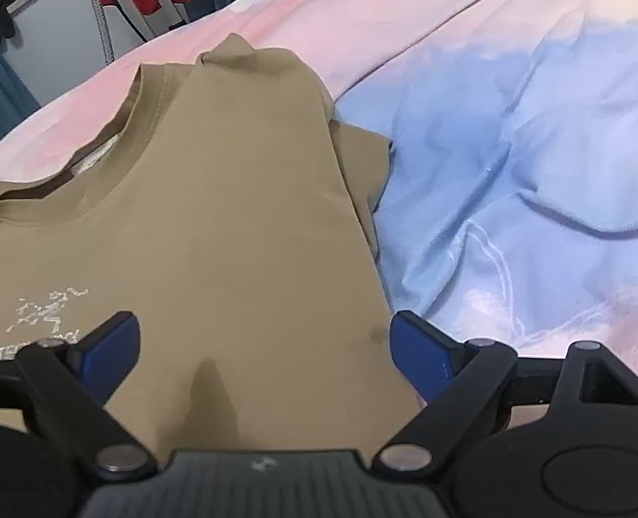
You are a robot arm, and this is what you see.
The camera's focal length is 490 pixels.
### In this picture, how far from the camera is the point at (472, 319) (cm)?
Estimated at 17.7cm.

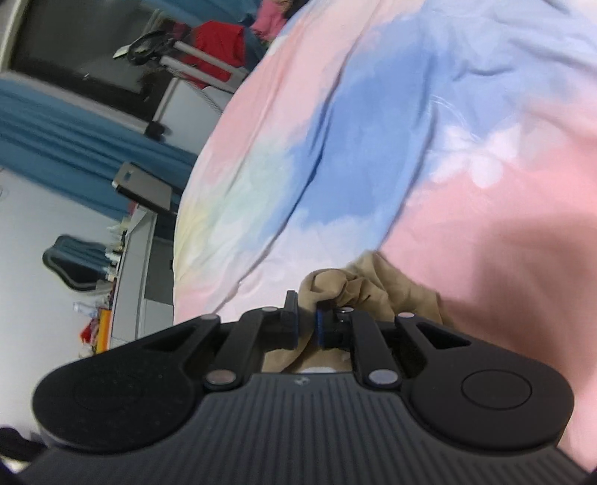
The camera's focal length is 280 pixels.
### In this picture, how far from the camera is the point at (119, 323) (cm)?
Estimated at 99.4cm.

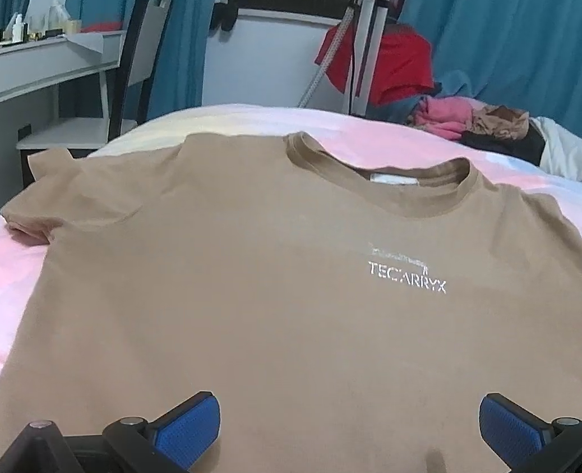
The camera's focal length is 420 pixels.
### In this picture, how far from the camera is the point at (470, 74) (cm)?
Estimated at 147.2cm.

